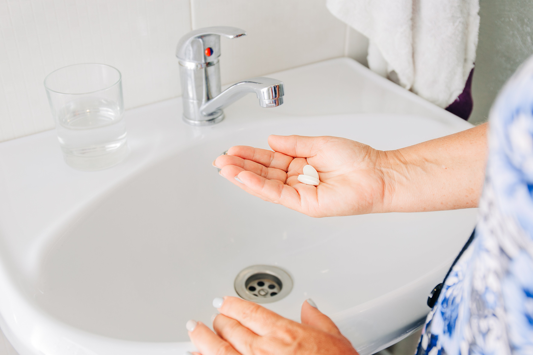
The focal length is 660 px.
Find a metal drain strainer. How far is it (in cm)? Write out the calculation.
Pixel: (263, 283)
Edge pixels: (234, 283), (292, 284)
Span in pixels = √((292 − 234)² + (284 − 283)²) = 58 px
Physical span ≈ 6.0 cm
Distance from the camera = focal length × physical span / span in pixels = 660 × 6.0 / 58 = 68.3 cm
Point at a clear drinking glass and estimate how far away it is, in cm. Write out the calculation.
Pixel: (89, 115)
Edge pixels: (77, 64), (101, 168)
Span in pixels = √((101 − 77)² + (168 − 64)²) = 107 px
Physical span ≈ 10.5 cm
Distance from the camera = focal length × physical span / span in pixels = 660 × 10.5 / 107 = 64.8 cm
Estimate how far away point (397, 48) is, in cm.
76.8
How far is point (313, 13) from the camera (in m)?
0.82
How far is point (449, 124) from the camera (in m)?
0.74
